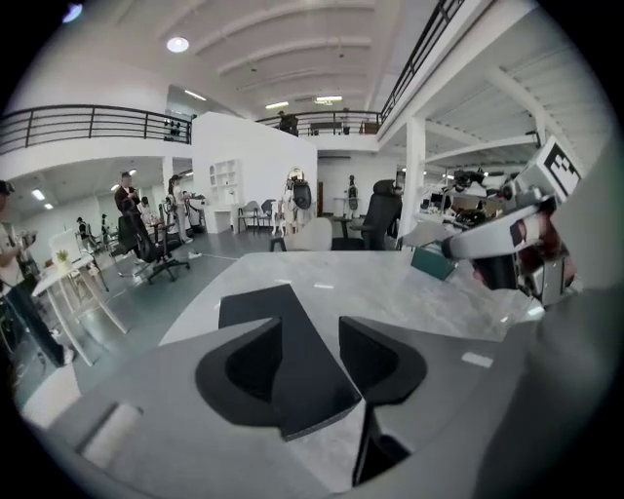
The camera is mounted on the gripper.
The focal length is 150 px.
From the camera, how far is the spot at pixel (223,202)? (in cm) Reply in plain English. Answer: The z-distance from the camera to the spot at pixel (223,202) is 367.5cm.
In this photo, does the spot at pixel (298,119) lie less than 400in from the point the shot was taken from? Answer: Yes.
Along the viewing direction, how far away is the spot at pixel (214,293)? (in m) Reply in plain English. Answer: The spot at pixel (214,293) is at a depth of 0.369m.
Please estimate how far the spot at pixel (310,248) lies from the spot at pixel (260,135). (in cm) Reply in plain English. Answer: A string stretched from the spot at pixel (310,248) to the spot at pixel (260,135) would measure 355.1cm.
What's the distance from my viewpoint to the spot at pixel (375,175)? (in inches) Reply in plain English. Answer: The spot at pixel (375,175) lies at roughly 197.8in from the camera.
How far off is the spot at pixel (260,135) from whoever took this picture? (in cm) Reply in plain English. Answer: The distance between the lens and the spot at pixel (260,135) is 304.4cm.
